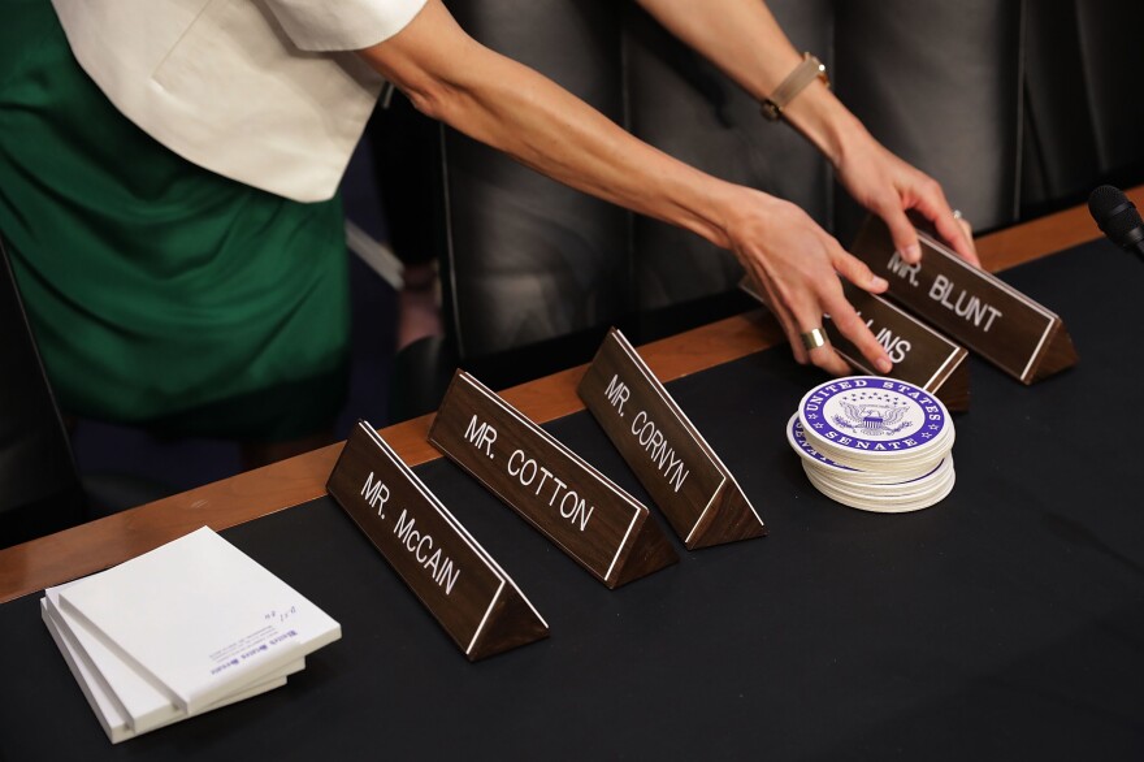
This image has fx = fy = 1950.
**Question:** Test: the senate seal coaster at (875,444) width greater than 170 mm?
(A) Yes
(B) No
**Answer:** (B) No

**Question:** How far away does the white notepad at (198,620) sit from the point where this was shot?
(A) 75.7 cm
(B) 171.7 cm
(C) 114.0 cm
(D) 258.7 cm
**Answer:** (C) 114.0 cm

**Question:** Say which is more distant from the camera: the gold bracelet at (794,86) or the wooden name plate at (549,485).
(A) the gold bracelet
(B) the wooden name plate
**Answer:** (A) the gold bracelet

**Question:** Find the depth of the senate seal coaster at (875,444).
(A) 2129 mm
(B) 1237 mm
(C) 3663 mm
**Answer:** (B) 1237 mm

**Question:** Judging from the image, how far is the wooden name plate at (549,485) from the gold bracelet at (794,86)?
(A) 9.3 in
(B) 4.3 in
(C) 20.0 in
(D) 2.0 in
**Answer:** (C) 20.0 in

